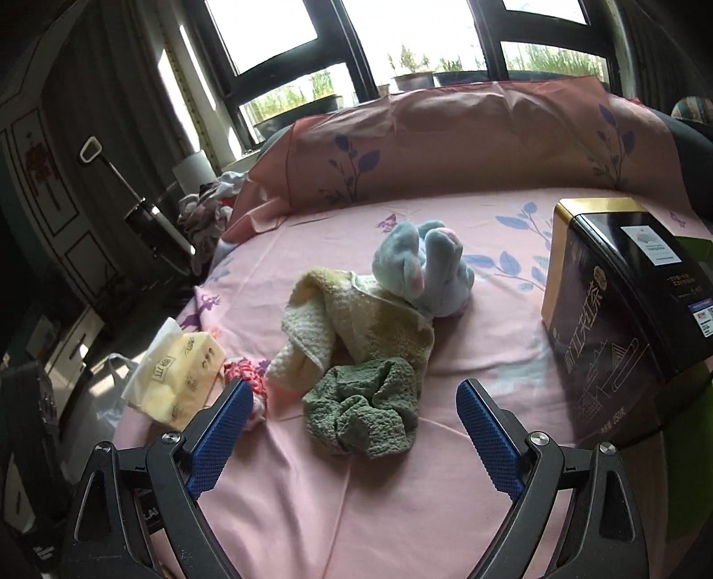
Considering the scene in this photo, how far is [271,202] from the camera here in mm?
572

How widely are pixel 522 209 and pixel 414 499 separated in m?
0.414

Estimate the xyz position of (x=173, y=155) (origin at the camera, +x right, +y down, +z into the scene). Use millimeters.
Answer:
(-889, -737, 985)

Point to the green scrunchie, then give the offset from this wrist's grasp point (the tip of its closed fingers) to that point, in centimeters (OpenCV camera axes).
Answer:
(361, 410), offset (0.4, 3.4, 4.6)

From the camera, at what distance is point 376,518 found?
148 millimetres

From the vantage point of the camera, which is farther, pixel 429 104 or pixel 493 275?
pixel 429 104

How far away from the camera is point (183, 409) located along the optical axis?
236 mm

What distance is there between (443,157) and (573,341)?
43.6 cm

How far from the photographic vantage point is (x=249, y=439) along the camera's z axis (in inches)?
8.85

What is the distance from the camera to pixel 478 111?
1.301 feet

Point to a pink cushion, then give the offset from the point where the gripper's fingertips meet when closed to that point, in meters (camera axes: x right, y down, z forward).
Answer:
(468, 143), offset (0.216, -0.345, 0.296)

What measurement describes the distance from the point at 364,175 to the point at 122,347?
71.96 inches

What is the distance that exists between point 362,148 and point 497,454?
0.572m

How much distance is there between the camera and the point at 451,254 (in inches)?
8.12

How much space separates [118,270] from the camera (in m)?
1.597

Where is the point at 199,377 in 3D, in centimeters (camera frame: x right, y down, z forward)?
(-17.4, 8.2, 26.7)

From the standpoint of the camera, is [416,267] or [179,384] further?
[179,384]

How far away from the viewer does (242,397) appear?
0.101m

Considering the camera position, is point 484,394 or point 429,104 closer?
point 484,394
